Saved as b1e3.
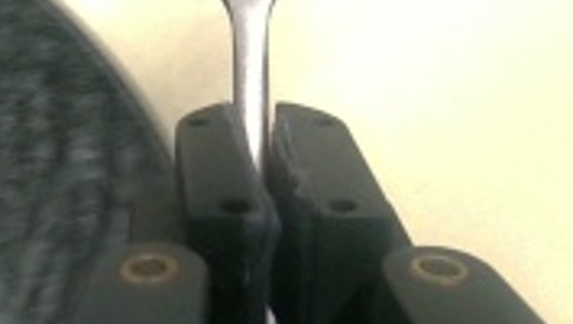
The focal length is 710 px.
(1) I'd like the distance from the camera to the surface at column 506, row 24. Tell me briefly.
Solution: 186 mm, roughly.
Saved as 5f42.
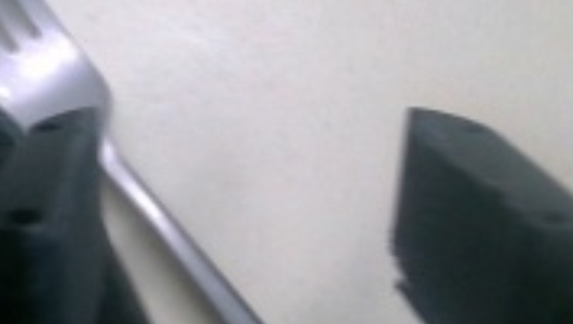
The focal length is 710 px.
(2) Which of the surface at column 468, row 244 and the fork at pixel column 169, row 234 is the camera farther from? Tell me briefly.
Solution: The fork at pixel column 169, row 234 is further away.
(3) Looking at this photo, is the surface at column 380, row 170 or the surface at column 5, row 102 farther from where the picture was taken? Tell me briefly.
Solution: My answer is the surface at column 380, row 170.
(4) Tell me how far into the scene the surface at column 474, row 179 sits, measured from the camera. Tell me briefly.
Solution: It's 92 mm away.
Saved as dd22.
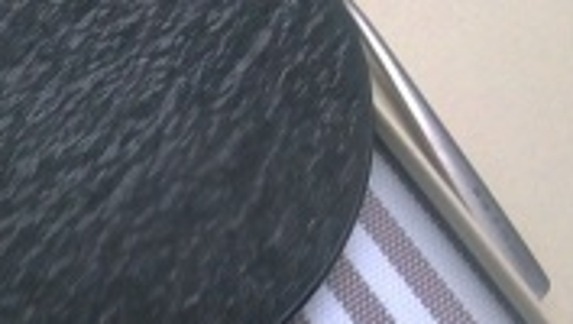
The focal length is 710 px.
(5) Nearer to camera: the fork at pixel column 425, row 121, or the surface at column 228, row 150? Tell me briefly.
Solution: I'd say the surface at column 228, row 150.
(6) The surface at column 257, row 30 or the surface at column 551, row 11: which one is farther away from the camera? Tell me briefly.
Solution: I think the surface at column 551, row 11.
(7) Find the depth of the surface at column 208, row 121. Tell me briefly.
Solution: 200 mm or so.
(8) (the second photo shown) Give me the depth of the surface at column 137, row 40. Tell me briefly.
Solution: I'd say 158 mm.
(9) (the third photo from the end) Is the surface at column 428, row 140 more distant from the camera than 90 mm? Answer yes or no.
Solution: yes
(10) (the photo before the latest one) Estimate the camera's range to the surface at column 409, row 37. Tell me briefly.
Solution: 180 mm.
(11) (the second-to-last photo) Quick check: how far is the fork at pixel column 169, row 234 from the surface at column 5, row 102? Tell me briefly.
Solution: About 44 mm apart.
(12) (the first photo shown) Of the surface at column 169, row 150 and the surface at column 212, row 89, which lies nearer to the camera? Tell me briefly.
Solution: The surface at column 169, row 150.
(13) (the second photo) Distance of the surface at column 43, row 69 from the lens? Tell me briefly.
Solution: Around 148 mm.
